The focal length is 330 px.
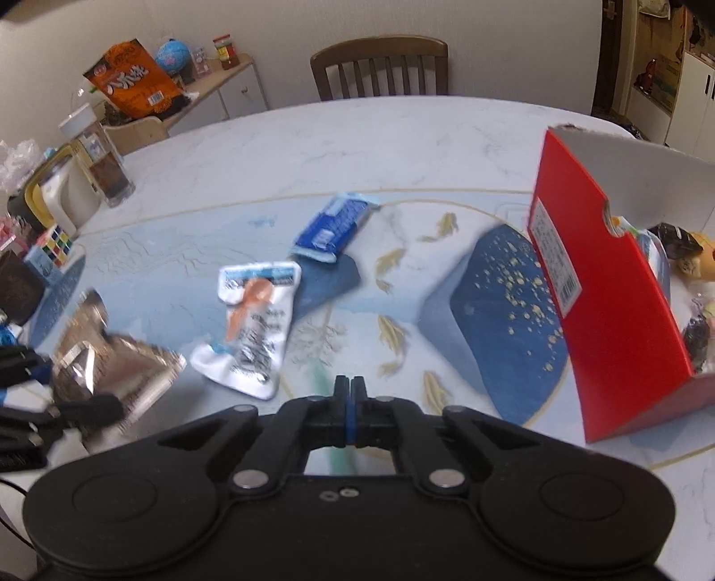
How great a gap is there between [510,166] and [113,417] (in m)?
0.454

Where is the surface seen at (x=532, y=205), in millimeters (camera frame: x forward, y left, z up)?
(256, -163, 89)

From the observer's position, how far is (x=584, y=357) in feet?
0.601

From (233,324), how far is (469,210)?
24.5cm

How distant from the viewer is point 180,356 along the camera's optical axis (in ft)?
0.687

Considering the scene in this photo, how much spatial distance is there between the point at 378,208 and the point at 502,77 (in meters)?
1.030

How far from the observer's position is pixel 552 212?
0.219m

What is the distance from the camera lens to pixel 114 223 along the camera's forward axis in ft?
1.437

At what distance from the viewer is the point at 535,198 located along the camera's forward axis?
246 mm

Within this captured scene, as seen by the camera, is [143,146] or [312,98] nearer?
[143,146]

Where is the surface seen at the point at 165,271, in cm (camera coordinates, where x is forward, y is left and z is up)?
(33.3, 20.7, 3.8)

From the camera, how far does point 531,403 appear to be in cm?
19.4

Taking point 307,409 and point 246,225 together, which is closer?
point 307,409

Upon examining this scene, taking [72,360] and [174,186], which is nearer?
[72,360]

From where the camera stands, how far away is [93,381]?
0.157 meters

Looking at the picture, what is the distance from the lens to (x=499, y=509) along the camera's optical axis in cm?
4.5

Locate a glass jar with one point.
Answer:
(104,174)

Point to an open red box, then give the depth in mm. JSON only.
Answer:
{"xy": [603, 291], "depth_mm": 158}

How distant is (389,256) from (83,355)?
252mm
